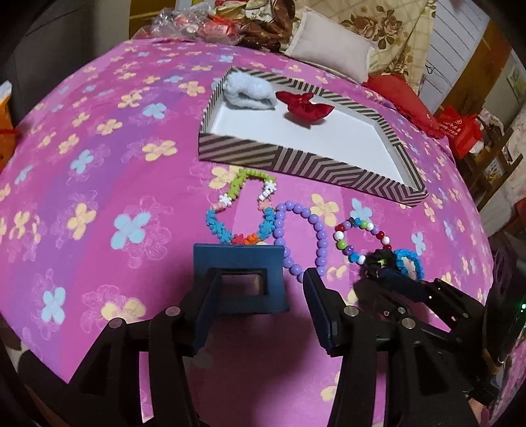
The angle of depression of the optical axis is 56 deg.
